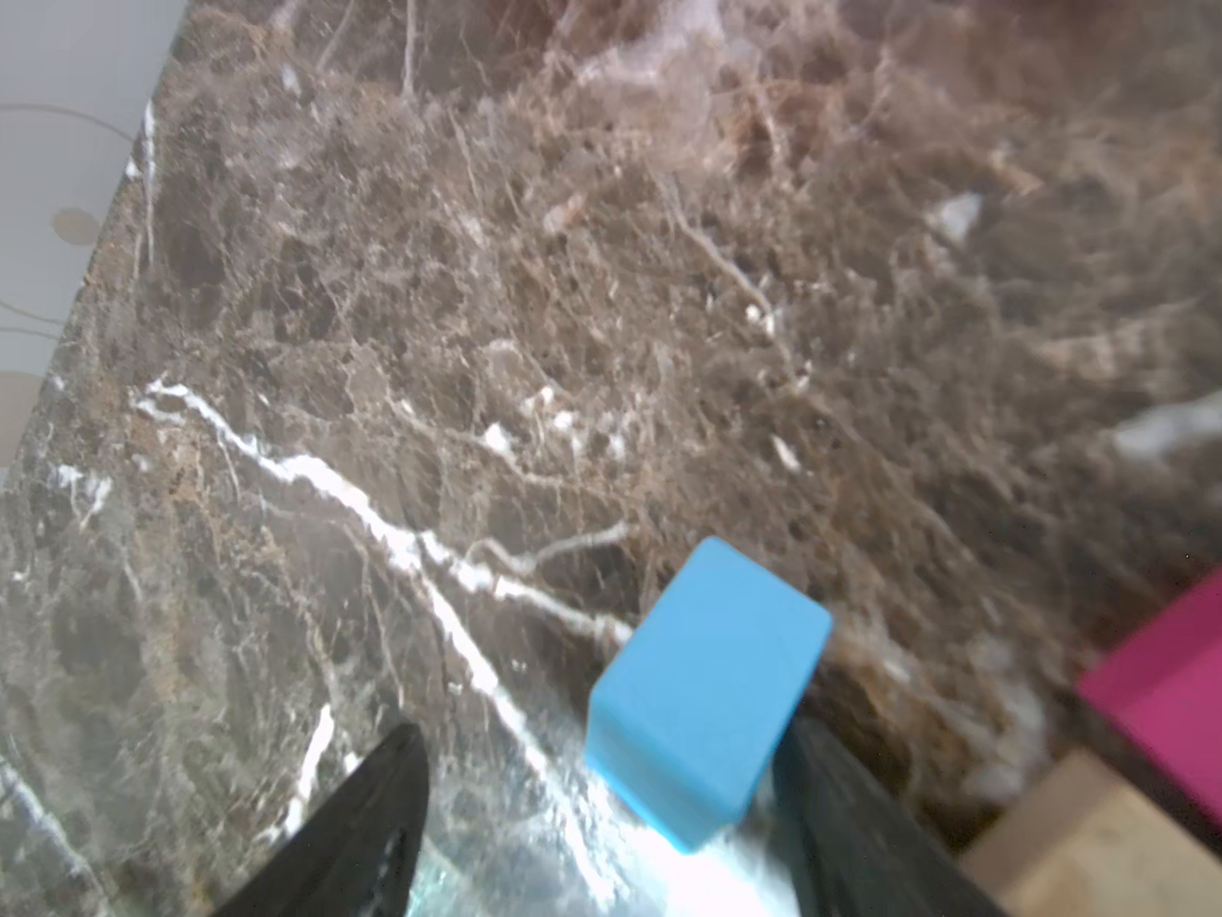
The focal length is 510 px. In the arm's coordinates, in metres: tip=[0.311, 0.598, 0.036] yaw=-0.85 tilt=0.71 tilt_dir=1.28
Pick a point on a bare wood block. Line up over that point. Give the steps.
Bare wood block: at (1112, 849)
Spot straight below the gripper: (608, 748)
Offset right in the image ≈ 0.072 m
Offset up in the image ≈ -0.001 m
Image right, in the arm's axes = (cos(yaw), sin(yaw)) = (cos(-0.85), sin(-0.85)) = (0.660, -0.751)
Image up, in the arm's axes = (-sin(yaw), cos(yaw)) = (0.751, 0.660)
Move = offset right · image right + offset up · image up = 0.072 · (0.660, -0.751) + (-0.001) · (0.751, 0.660) = (0.047, -0.055) m
Goal = tip + move = (0.311, 0.598) + (0.047, -0.055) = (0.358, 0.543) m
Length of the move = √(0.047² + (-0.055)²) = 0.072 m
Lined up already (within 0.02 m)? 0.072 ≥ 0.02, so no
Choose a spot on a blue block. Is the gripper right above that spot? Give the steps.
Blue block: at (708, 691)
Spot straight below the gripper: (608, 748)
Offset right in the image ≈ 0.018 m
Offset up in the image ≈ 0.012 m
Image right, in the arm's axes = (cos(yaw), sin(yaw)) = (cos(-0.85), sin(-0.85)) = (0.660, -0.751)
Image up, in the arm's axes = (-sin(yaw), cos(yaw)) = (0.751, 0.660)
Move = offset right · image right + offset up · image up = 0.018 · (0.660, -0.751) + 0.012 · (0.751, 0.660) = (0.021, -0.006) m
Goal = tip + move = (0.311, 0.598) + (0.021, -0.006) = (0.332, 0.592) m
Length of the move = √(0.021² + (-0.006)²) = 0.022 m
Lined up (within 0.02 m)? 0.022 ≥ 0.02, so no
